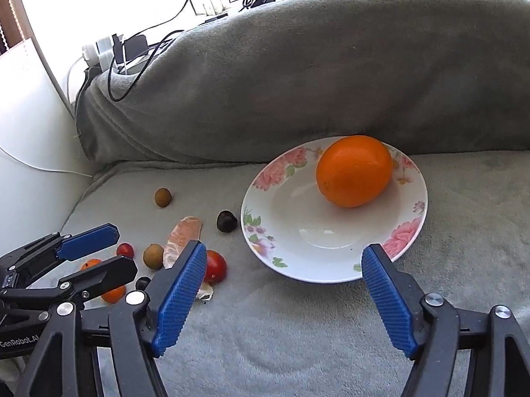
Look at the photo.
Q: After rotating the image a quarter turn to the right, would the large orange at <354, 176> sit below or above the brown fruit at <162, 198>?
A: below
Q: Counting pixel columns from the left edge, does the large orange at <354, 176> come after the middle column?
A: yes
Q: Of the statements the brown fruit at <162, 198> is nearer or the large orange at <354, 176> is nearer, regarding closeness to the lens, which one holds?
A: the large orange is nearer
